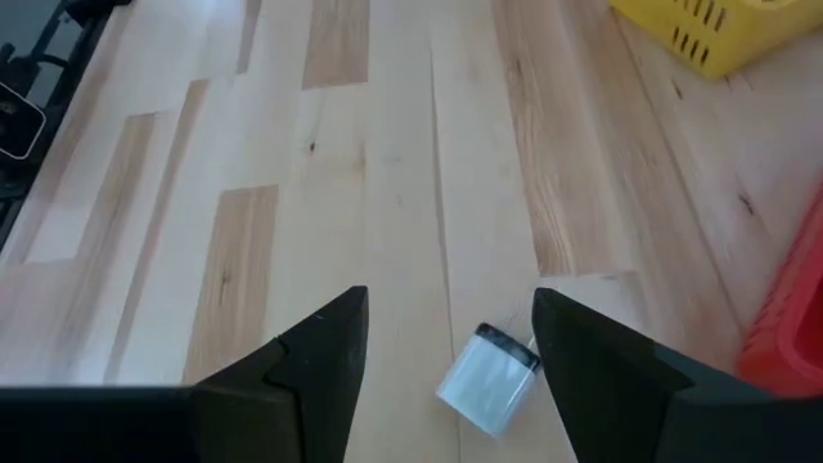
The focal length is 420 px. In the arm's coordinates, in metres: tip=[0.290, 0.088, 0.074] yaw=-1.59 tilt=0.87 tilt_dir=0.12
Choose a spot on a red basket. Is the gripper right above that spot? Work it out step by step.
Red basket: at (781, 358)
Spot straight below the gripper: (463, 354)
Offset right in the image ~ 0.093 m
Offset up in the image ~ -0.009 m
Image right, in the arm's axes = (cos(yaw), sin(yaw)) = (cos(-1.59), sin(-1.59)) = (-0.019, -1.000)
Image up, in the arm's axes = (-sin(yaw), cos(yaw)) = (1.000, -0.019)
Move = offset right * image right + offset up * image up = 0.093 * (-0.019, -1.000) + (-0.009) * (1.000, -0.019) = (-0.011, -0.093) m
Target = tip + move = (0.290, 0.088) + (-0.011, -0.093) = (0.279, -0.005) m
Distance to move = sqrt((-0.011)**2 + (-0.093)**2) = 0.094 m
Lined up (within 0.02 m)? 0.094 >= 0.02, so no
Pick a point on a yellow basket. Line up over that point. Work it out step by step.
Yellow basket: at (718, 32)
Spot straight below the gripper: (463, 354)
Offset right in the image ~ 0.135 m
Offset up in the image ~ 0.152 m
Image right, in the arm's axes = (cos(yaw), sin(yaw)) = (cos(-1.59), sin(-1.59)) = (-0.019, -1.000)
Image up, in the arm's axes = (-sin(yaw), cos(yaw)) = (1.000, -0.019)
Move = offset right * image right + offset up * image up = 0.135 * (-0.019, -1.000) + 0.152 * (1.000, -0.019) = (0.149, -0.138) m
Target = tip + move = (0.290, 0.088) + (0.149, -0.138) = (0.439, -0.050) m
Distance to move = sqrt(0.149**2 + (-0.138)**2) = 0.203 m
Lined up before moving (within 0.02 m)? 0.203 >= 0.02, so no
